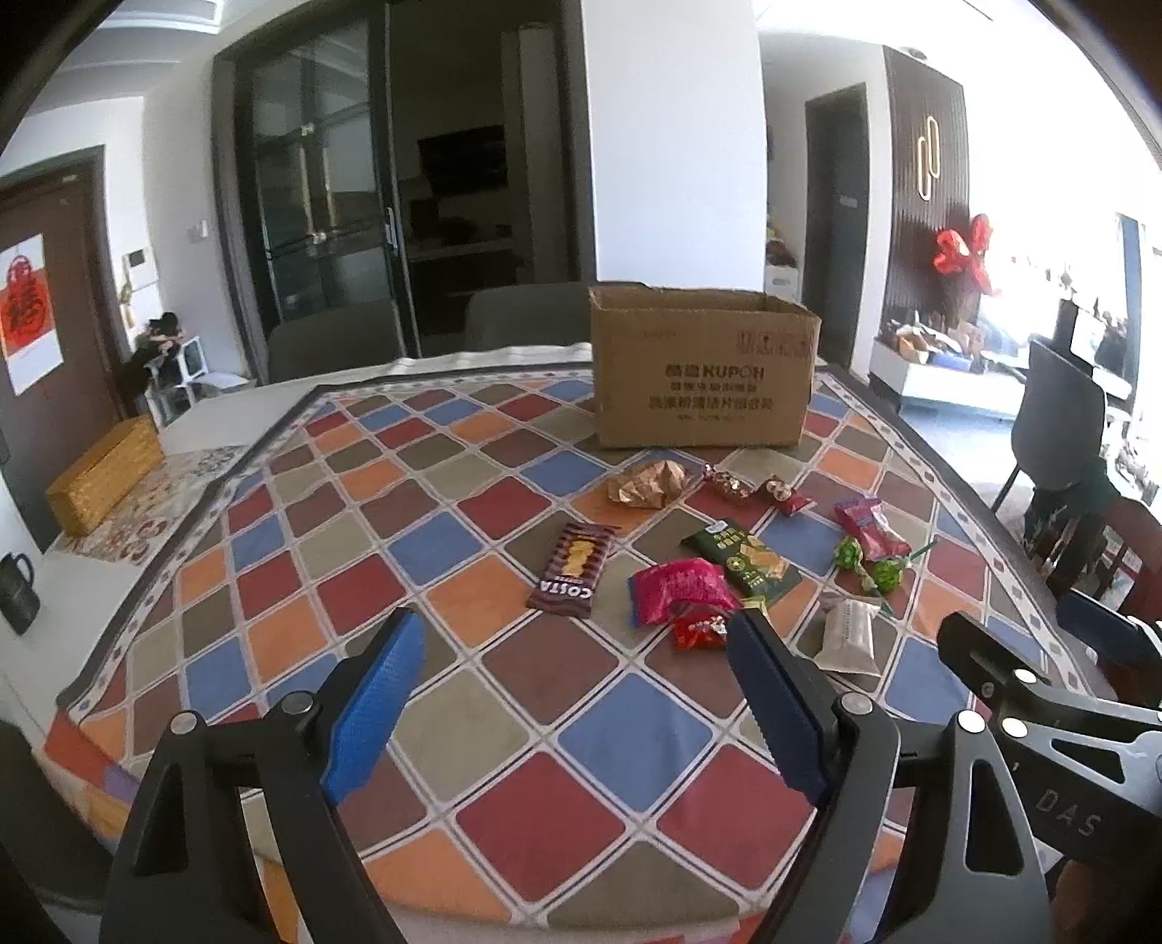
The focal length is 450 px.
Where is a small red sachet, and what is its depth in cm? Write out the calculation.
Position in the image: (659, 588)
Edge pixels: (631, 599), (726, 582)
Size in the image = √((726 - 631)² + (599 - 582)²) = 97 px
Actual size ≈ 6.5 cm
Distance from the camera = focal length × actual size / size in the image = 450 × 6.5 / 97 = 30.2 cm
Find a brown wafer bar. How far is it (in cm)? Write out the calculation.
Position in the image: (566, 588)
Edge pixels: (549, 559), (598, 576)
Size in the image = √((598 - 549)² + (576 - 559)²) = 52 px
Actual size ≈ 3.9 cm
Distance from the camera = focal length × actual size / size in the image = 450 × 3.9 / 52 = 33.8 cm
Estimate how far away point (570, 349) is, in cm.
77.4
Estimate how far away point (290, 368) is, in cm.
87.3
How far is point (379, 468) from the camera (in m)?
0.47
